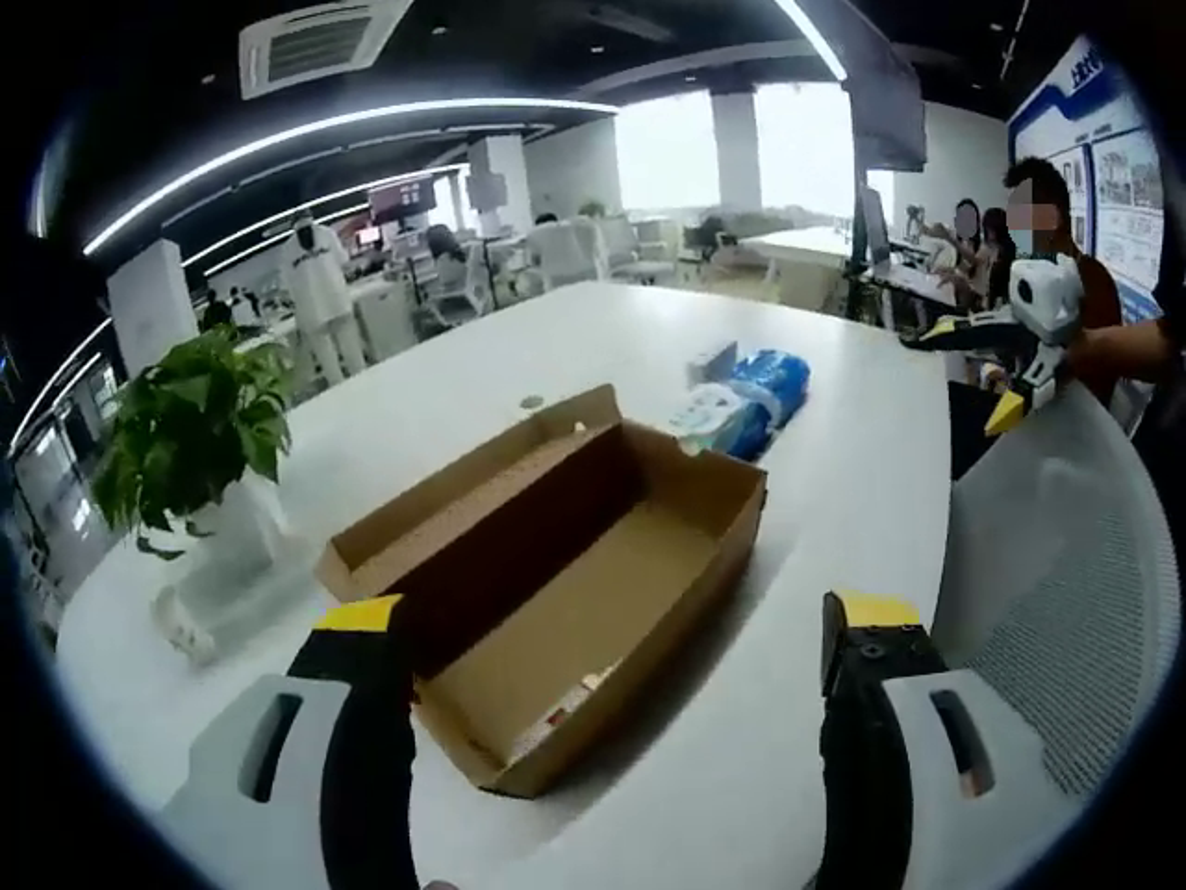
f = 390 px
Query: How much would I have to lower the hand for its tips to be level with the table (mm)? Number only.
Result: 181
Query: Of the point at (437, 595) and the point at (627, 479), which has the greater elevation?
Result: point at (437, 595)
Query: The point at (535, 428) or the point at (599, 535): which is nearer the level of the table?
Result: point at (599, 535)
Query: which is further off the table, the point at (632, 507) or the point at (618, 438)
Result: point at (618, 438)
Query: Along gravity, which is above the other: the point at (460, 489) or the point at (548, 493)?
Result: point at (548, 493)
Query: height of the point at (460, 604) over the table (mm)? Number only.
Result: 38
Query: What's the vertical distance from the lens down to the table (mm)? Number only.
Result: 291
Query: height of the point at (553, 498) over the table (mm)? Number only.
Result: 66
